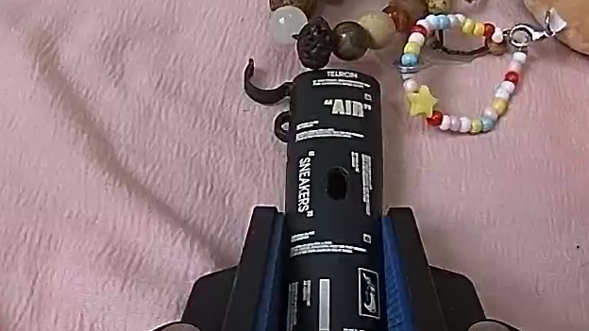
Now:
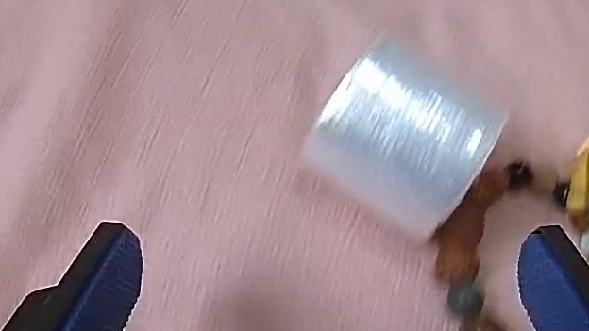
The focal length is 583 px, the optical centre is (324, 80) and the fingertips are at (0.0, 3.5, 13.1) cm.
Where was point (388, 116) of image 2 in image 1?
out of view
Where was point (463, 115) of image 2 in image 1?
out of view
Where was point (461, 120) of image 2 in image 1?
out of view
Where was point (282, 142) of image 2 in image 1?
out of view
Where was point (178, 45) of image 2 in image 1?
out of view
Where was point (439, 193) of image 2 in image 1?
out of view
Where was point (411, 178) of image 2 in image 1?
out of view
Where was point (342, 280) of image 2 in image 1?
[229, 0]
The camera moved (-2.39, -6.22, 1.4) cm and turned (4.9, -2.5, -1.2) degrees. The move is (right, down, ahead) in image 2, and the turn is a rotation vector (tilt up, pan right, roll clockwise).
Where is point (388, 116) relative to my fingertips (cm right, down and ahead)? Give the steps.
Same point in image 1: out of view, so can't triangulate
Depth by eye ≈ 14.1 cm
Right of the camera = (x - centre x) × depth / focal length = (388 - 324) × 14.1 / 583 = 1.5 cm
Down from the camera = (y - centre y) × depth / focal length = (116 - 80) × 14.1 / 583 = 0.9 cm
From the fingertips = (right, down, depth) - fingertips = (1.5, 0.9, 14.1) - (0.0, 3.5, 13.1) = (1.5, -2.6, 1.0) cm
Would closing now pinch that exact spot? no
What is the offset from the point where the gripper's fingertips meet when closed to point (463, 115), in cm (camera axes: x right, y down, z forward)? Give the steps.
Same point in image 1: out of view, so can't triangulate
Depth by eye ≈ 14.3 cm
Right of the camera = (x - centre x) × depth / focal length = (463 - 324) × 14.3 / 583 = 3.4 cm
Down from the camera = (y - centre y) × depth / focal length = (115 - 80) × 14.3 / 583 = 0.9 cm
From the fingertips = (right, down, depth) - fingertips = (3.4, 0.9, 14.3) - (0.0, 3.5, 13.1) = (3.4, -2.6, 1.2) cm
Would closing now pinch that exact spot? no
